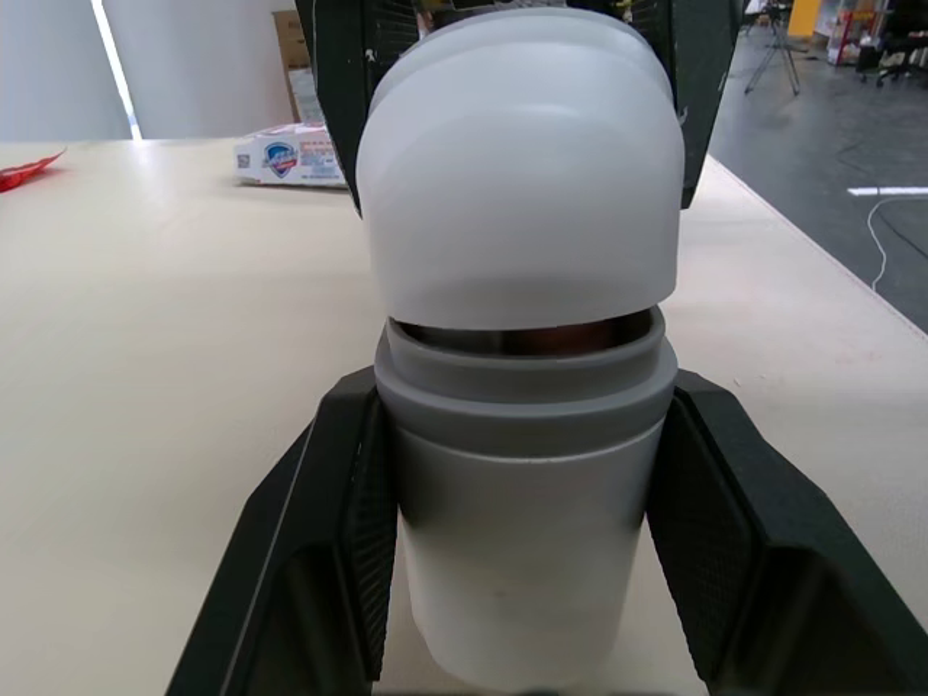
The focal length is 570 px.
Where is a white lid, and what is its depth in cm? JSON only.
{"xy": [522, 176], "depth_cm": 6.1}
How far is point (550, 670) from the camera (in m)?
0.09
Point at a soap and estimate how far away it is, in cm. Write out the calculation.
Location: (297, 155)
Endpoints: (289, 185), (292, 124)
Apparent size = sqrt((292 - 289)^2 + (185 - 124)^2) = 61 px
Actual size ≈ 4.3 cm
Depth = focal length * actual size / apparent size = 570 * 4.3 / 61 = 40.2 cm
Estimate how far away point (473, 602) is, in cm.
8.5
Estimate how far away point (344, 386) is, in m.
0.08
